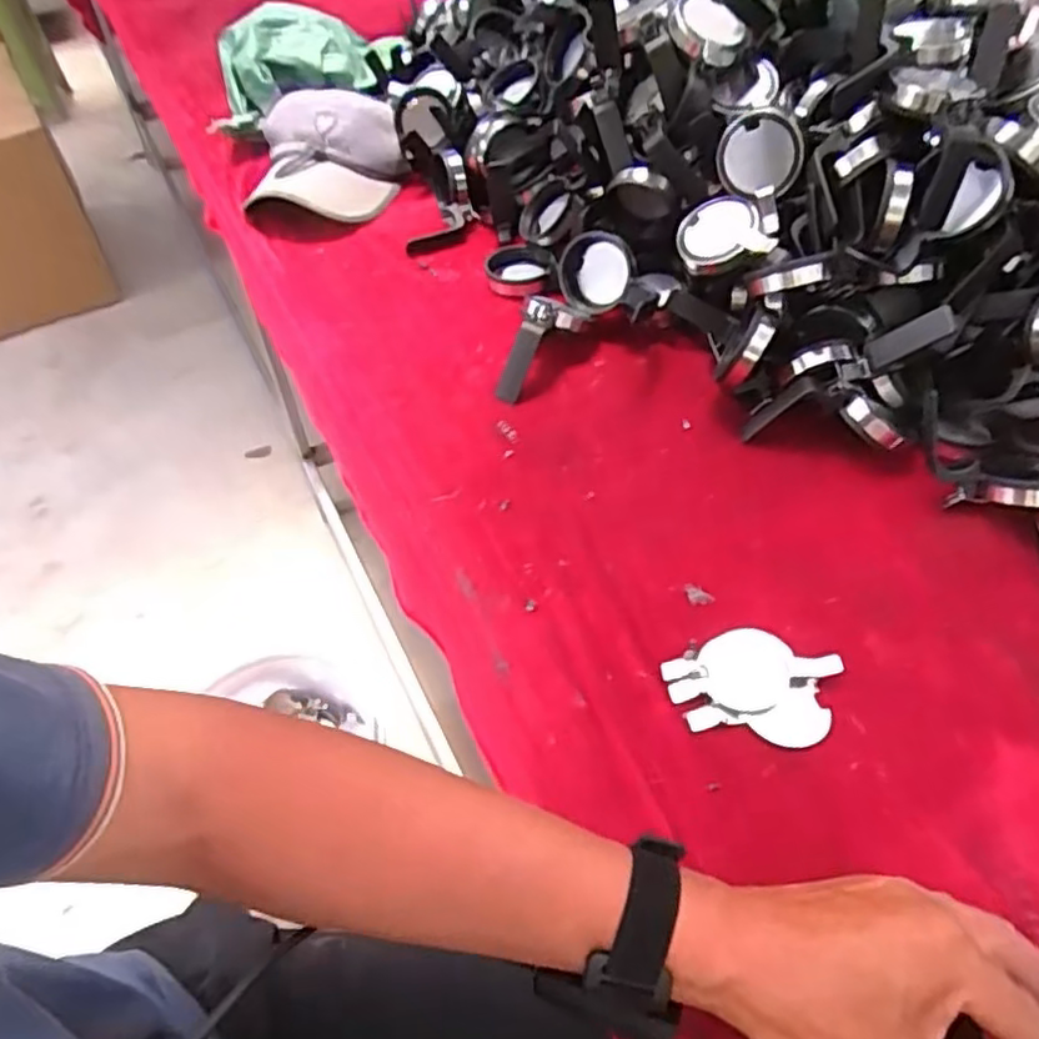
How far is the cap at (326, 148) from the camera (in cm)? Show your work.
Endpoints: (253, 190), (399, 190)
Actual span ≈ 17.6 cm
Apparent span = 399 - 253 = 146 px
Focal length ≈ 790 px
Distance from the camera = focal length · actual span / apparent span = 790 · 17.6 / 146 = 95.2 cm
